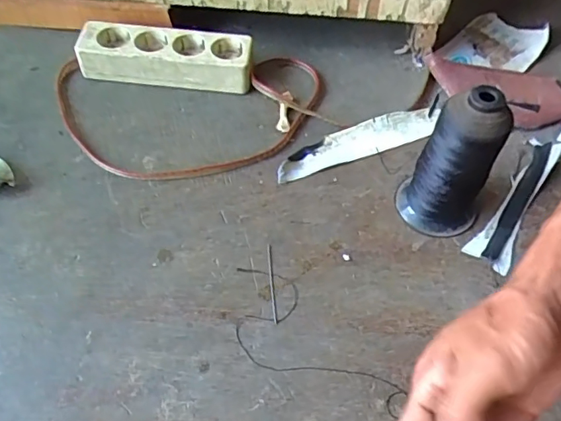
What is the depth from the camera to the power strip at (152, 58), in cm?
58.2
